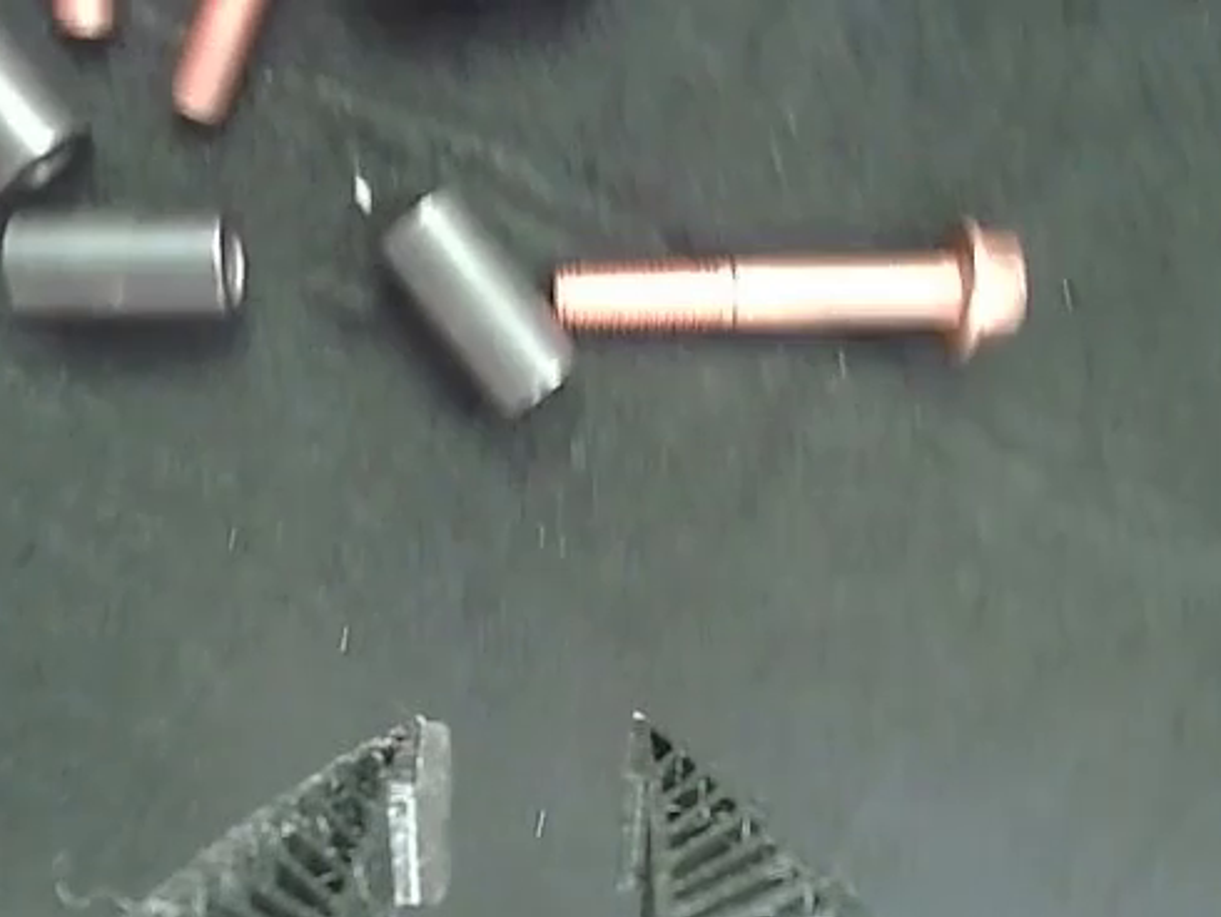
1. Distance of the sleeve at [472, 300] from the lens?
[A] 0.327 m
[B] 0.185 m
[B]
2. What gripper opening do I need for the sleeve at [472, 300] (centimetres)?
1.7 cm.
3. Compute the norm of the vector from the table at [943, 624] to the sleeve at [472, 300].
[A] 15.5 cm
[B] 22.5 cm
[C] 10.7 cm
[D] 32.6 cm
[C]
